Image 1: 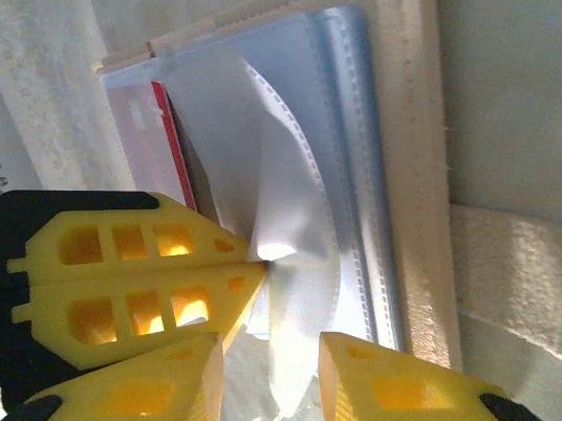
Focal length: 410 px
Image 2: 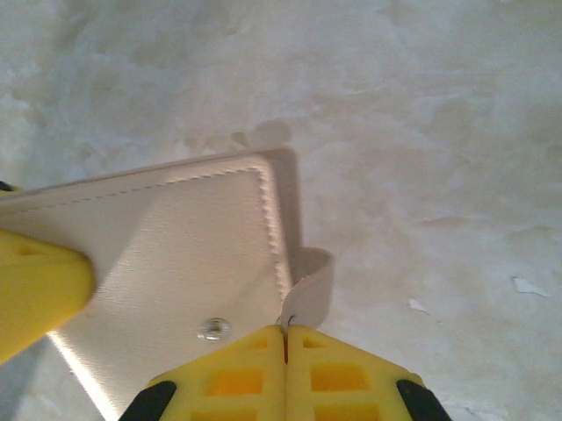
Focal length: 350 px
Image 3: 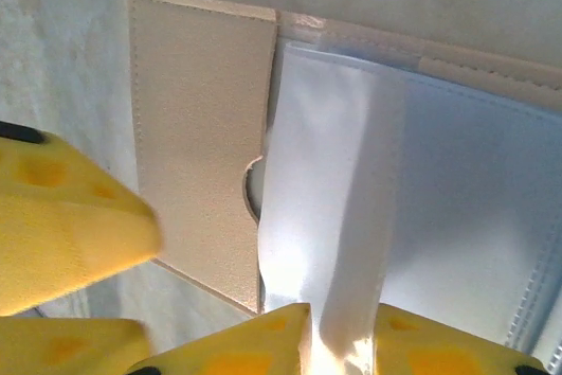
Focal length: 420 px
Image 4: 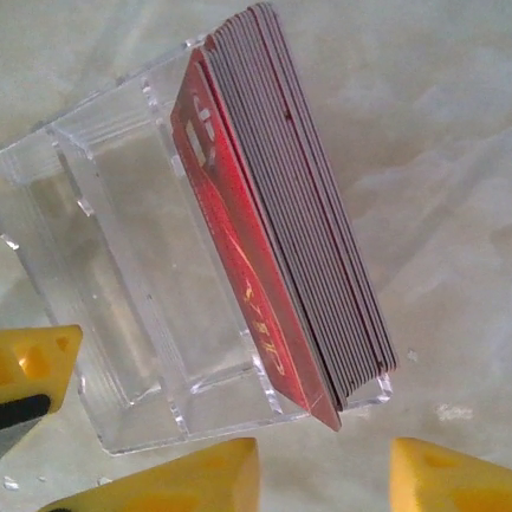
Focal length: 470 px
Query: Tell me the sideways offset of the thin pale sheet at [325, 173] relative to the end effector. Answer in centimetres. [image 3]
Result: 0.3 centimeters to the left
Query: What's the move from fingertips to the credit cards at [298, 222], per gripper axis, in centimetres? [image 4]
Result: 0.6 centimeters to the left, then 4.1 centimeters up, then 2.7 centimeters forward
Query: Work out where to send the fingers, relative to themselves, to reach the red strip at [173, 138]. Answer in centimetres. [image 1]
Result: 3.2 centimeters to the left, then 3.1 centimeters up, then 6.2 centimeters forward
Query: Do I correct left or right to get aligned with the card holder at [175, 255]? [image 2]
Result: left
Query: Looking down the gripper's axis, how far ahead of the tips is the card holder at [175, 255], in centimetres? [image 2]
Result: 1.1 centimeters
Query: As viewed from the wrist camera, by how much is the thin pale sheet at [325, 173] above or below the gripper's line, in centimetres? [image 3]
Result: 2.5 centimeters up
